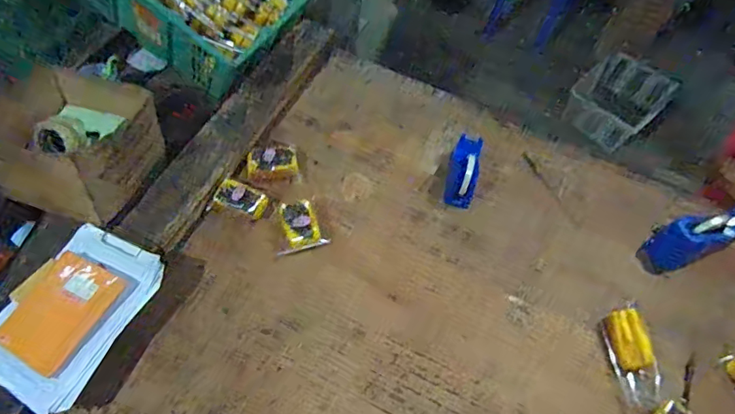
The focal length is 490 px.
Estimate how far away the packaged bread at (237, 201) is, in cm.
109.7
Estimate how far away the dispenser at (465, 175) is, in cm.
115.5
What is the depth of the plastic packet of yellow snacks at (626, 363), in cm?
97.7
